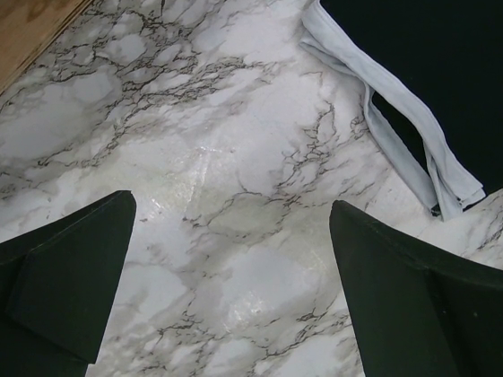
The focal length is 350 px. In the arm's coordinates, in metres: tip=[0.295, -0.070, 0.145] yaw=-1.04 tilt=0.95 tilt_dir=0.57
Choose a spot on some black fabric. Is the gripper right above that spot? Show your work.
Black fabric: at (437, 17)
Spot straight below the gripper: (241, 201)
Gap right in the picture ≈ 0.154 m
Gap up in the picture ≈ 0.140 m
Picture right, in the arm's axes = (cos(yaw), sin(yaw)) = (cos(-1.04), sin(-1.04)) = (0.506, -0.862)
Picture up, in the arm's axes = (-sin(yaw), cos(yaw)) = (0.862, 0.506)
Move = gap right * picture right + gap up * picture up = 0.154 * (0.506, -0.862) + 0.140 * (0.862, 0.506) = (0.199, -0.062) m
Goal = tip + move = (0.295, -0.070) + (0.199, -0.062) = (0.494, -0.132) m
Length of the move = sqrt(0.199^2 + (-0.062)^2) = 0.208 m
Lined up (within 0.02 m)? 0.208 >= 0.02, so no
